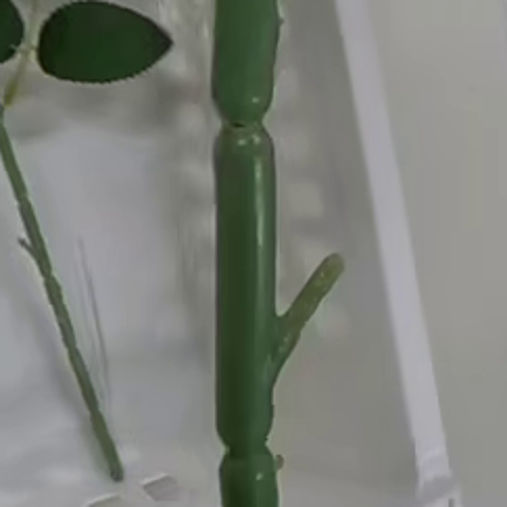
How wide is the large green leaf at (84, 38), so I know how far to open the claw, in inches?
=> 1.2 inches
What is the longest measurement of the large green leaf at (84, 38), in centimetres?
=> 5.2 centimetres
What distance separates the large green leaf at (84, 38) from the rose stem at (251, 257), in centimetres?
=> 24.7 centimetres
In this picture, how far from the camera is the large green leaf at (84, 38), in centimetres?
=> 31.7 centimetres
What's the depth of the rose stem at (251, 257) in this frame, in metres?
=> 0.086 metres
